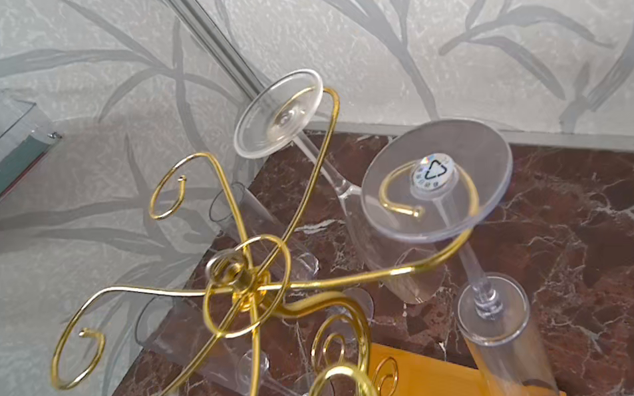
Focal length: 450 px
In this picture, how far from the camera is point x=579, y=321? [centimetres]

44.2

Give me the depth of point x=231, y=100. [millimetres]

930

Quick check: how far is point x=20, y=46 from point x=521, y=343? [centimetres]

75.5

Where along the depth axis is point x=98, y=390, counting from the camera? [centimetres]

84.3

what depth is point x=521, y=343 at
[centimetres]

26.0

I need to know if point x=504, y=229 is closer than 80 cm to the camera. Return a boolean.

true

